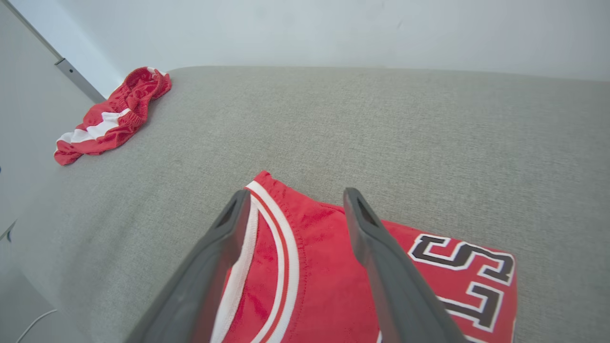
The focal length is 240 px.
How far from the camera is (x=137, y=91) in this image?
0.427 m

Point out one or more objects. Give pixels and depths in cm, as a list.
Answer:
- jersey (320, 267): 16.7 cm

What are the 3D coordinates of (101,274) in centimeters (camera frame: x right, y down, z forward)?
(-24.1, 10.3, 26.4)

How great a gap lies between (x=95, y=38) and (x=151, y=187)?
0.978 m

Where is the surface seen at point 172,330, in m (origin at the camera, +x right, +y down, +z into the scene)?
(-0.031, 0.034, 0.053)

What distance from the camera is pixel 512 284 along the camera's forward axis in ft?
0.454

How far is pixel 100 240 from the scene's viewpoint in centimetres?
28.9

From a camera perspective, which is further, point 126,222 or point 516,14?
point 516,14

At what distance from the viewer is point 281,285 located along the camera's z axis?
170 mm

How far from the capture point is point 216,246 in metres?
0.077

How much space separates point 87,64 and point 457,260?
1.369 m

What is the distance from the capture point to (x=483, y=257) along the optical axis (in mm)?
150

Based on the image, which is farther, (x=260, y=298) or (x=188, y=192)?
(x=188, y=192)

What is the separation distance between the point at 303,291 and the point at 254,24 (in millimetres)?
628

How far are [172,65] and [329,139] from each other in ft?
2.598

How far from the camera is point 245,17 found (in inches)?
21.84

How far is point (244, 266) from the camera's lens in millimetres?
193

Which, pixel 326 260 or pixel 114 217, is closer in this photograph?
pixel 326 260
